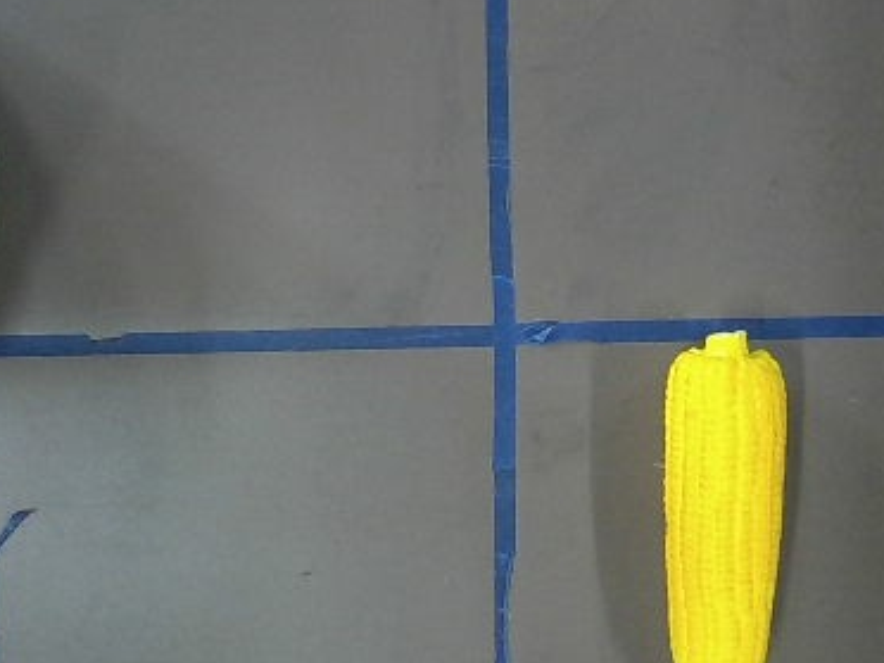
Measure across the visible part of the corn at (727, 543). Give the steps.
Actual span ≈ 4.7 cm
Edge pixels: (667, 542), (779, 545)
Span in the image = √((779 - 667)² + (545 - 542)²) = 112 px
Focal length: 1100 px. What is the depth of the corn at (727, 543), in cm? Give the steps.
Distance from the camera = focal length · actual span / span in the image = 1100 · 4.7 / 112 = 46.2 cm
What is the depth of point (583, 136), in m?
0.49
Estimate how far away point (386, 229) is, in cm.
49.8
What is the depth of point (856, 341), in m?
0.50
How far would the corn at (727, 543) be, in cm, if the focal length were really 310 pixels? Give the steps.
Distance from the camera = focal length · actual span / span in the image = 310 · 4.7 / 112 = 13.0 cm
